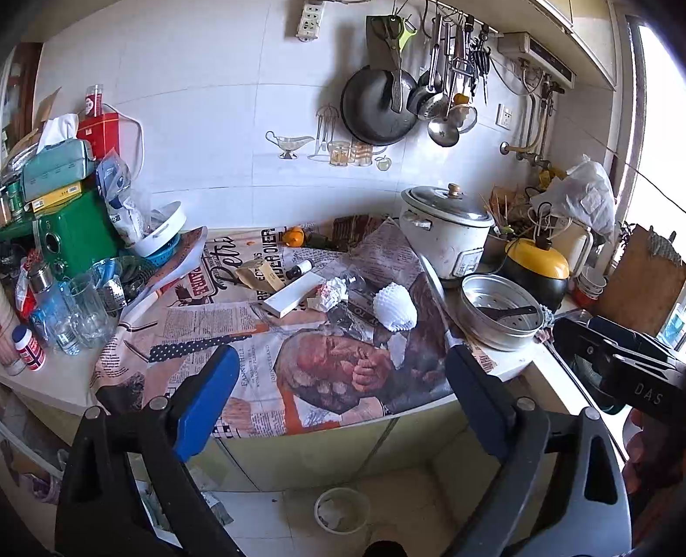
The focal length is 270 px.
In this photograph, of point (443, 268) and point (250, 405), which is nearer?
point (250, 405)

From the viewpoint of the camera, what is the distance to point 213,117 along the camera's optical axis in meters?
0.53

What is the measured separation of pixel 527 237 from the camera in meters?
0.74

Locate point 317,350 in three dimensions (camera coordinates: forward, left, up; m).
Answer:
(0.450, 0.045, -0.124)

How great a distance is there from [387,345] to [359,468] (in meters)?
0.49

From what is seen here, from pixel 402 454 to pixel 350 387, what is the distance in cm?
46.8

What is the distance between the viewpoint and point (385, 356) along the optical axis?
45.4 centimetres

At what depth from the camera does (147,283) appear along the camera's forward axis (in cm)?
45.6

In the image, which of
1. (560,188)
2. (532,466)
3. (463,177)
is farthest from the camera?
(463,177)

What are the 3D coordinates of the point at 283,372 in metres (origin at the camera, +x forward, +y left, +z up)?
(0.403, 0.094, -0.149)

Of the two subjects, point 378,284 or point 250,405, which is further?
point 378,284

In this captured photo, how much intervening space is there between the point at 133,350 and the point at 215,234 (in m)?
0.42

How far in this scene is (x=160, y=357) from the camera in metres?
0.37

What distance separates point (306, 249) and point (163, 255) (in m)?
0.39

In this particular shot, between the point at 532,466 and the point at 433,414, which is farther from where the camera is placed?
the point at 433,414

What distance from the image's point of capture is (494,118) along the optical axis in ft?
2.26

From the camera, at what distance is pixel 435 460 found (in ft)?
2.73

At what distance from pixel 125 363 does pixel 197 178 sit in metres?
0.50

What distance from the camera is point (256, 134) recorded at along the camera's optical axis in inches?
23.33

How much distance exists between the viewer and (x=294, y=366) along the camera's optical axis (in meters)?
0.41

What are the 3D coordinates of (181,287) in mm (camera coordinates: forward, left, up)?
(534, 370, -21)

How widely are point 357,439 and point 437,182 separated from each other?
2.511 ft

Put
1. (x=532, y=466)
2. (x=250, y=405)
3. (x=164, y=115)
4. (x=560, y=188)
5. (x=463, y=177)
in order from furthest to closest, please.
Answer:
(x=463, y=177)
(x=560, y=188)
(x=164, y=115)
(x=250, y=405)
(x=532, y=466)
